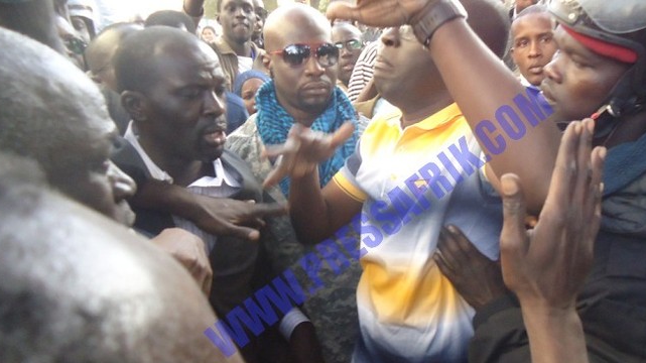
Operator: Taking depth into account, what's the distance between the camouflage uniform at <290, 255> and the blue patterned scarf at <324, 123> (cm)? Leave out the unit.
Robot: 33
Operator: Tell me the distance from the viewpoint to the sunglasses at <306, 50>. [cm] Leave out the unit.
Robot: 174
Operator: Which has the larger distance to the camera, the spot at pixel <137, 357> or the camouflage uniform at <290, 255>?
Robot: camouflage uniform at <290, 255>
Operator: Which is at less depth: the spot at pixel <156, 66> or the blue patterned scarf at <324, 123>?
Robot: spot at pixel <156, 66>
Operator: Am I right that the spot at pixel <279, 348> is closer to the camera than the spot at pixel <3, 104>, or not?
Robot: no
